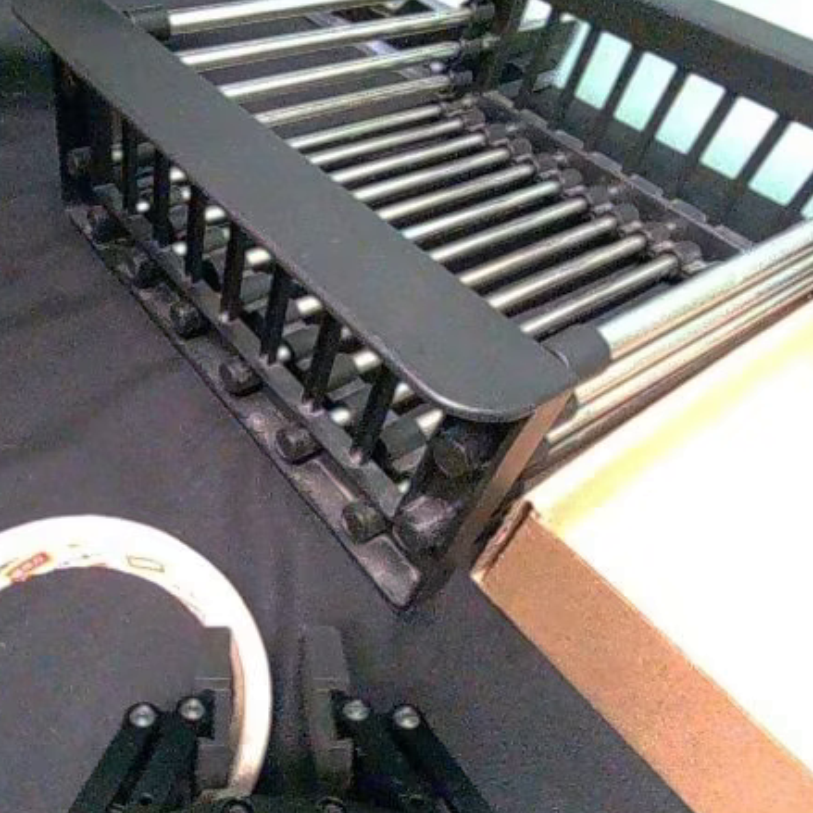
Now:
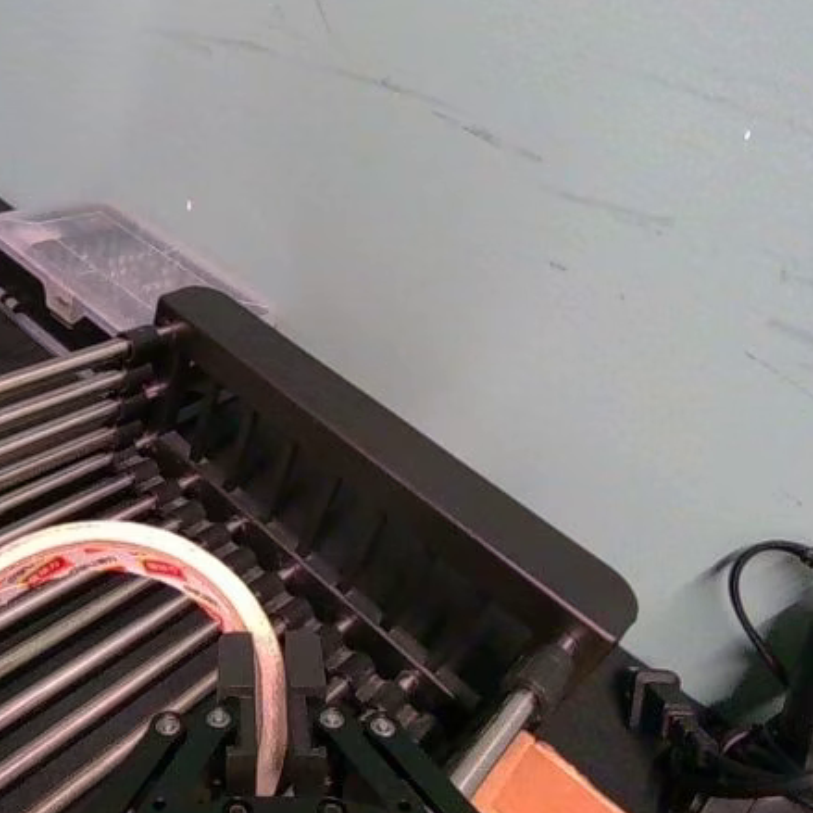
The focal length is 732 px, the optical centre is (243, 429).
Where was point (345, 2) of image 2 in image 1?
out of view
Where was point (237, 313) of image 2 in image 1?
out of view
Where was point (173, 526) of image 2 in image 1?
[501, 154]
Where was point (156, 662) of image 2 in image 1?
[509, 226]
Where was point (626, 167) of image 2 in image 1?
out of view
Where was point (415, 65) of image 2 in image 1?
out of view
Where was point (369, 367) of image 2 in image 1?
hidden
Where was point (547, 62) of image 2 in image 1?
out of view
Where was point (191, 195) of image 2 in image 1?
out of view
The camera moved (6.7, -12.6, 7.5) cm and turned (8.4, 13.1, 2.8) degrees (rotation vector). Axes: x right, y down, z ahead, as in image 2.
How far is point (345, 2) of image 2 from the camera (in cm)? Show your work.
Same point in image 1: out of view, so can't triangulate
Estimated depth ≈ 32.9 cm
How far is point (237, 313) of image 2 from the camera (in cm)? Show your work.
Same point in image 1: out of view, so can't triangulate
Estimated depth ≈ 31.9 cm
